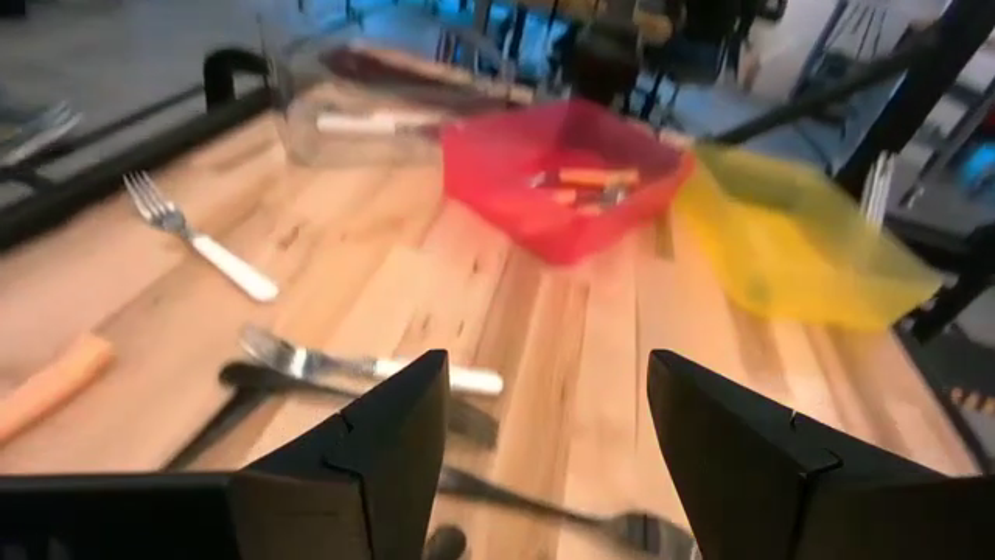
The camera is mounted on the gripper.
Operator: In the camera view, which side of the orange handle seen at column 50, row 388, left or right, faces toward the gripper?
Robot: right
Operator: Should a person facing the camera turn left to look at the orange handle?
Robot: no
